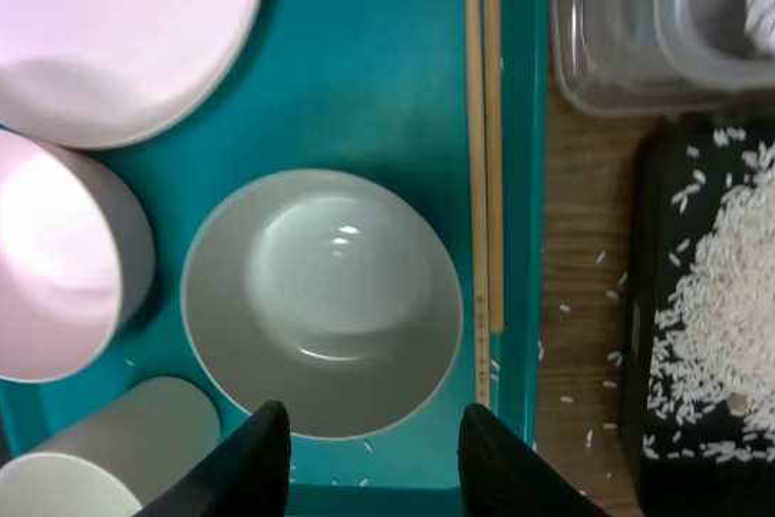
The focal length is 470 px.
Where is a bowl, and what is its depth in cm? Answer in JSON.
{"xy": [323, 295], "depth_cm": 24.0}
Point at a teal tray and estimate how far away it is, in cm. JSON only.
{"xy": [339, 98], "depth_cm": 21.9}
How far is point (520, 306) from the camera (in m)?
0.22
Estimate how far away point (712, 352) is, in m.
0.22
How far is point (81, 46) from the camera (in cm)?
22.4
